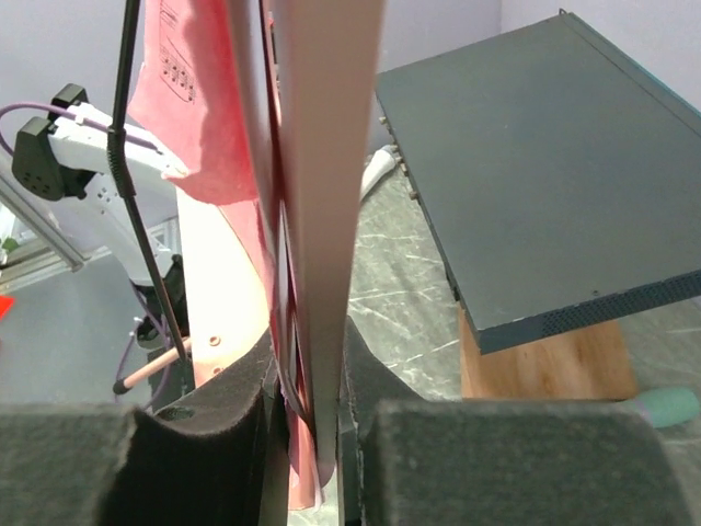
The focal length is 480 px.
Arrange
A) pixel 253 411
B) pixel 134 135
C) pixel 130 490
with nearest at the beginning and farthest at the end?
pixel 130 490 → pixel 253 411 → pixel 134 135

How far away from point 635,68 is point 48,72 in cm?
90.3

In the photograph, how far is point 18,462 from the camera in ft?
0.099

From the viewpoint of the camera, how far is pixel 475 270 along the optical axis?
1.398ft

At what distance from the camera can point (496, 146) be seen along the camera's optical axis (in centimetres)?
52.3

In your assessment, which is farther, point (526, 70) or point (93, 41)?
point (93, 41)

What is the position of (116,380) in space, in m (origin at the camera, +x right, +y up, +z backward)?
(-0.412, -0.207, -0.821)

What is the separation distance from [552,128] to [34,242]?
1168 millimetres

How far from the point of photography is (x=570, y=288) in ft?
1.288

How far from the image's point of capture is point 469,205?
0.477 meters

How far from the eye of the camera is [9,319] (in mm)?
983

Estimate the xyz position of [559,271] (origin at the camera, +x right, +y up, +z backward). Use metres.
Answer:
(0.176, -0.007, -0.405)

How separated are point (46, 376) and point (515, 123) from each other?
0.896m

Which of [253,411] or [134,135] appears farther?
[134,135]

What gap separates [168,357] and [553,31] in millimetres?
753

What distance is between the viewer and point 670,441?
59.1 cm

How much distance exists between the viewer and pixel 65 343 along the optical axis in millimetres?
903
